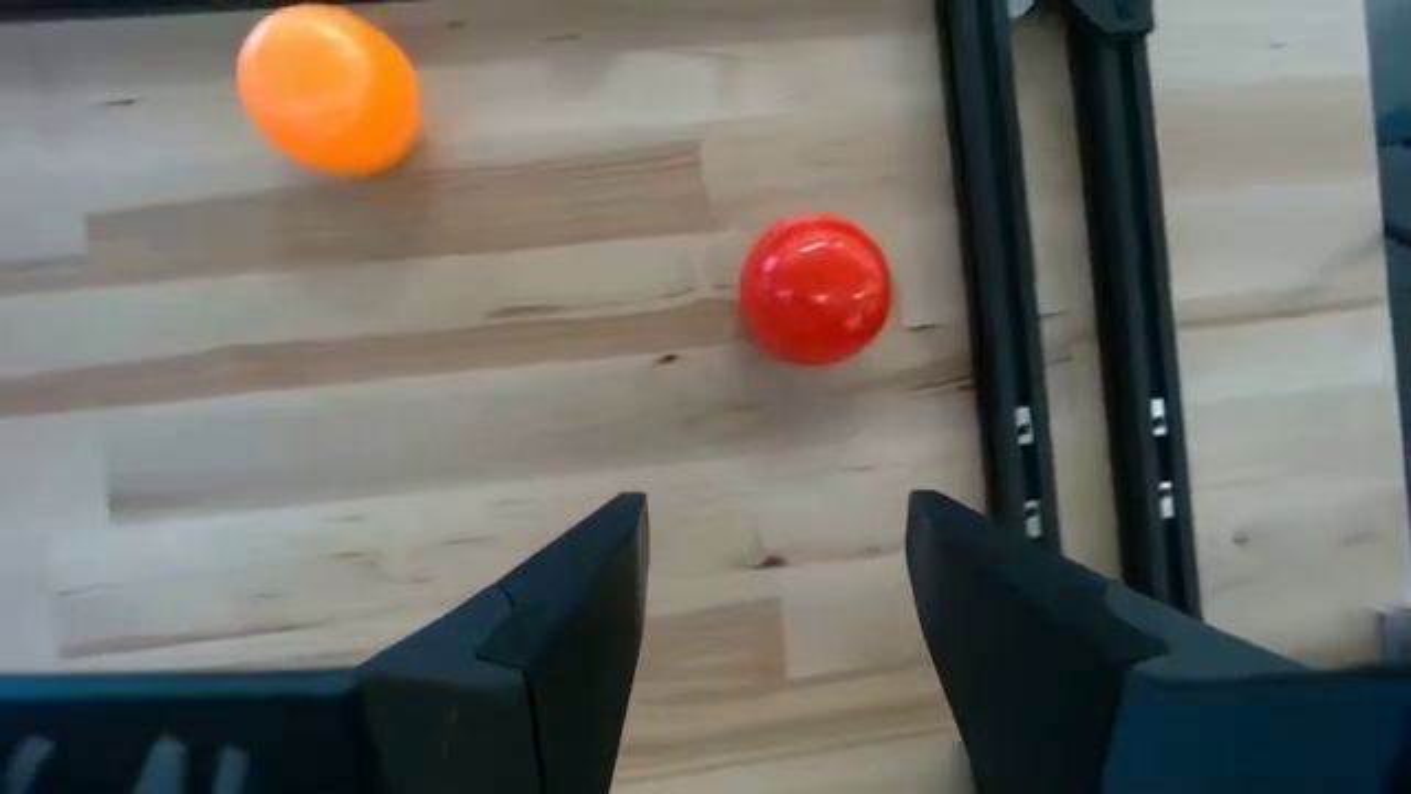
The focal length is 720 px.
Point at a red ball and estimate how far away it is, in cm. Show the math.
Pixel: (814, 290)
Opposite edges: (739, 290), (894, 290)
Size in pixels = 894 - 739 = 155 px
Actual size ≈ 5.4 cm
Depth = focal length · actual size / size in pixels = 720 · 5.4 / 155 = 25.1 cm
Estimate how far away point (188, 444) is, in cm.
26.4
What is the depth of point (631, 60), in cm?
27.7
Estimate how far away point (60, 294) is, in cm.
26.0
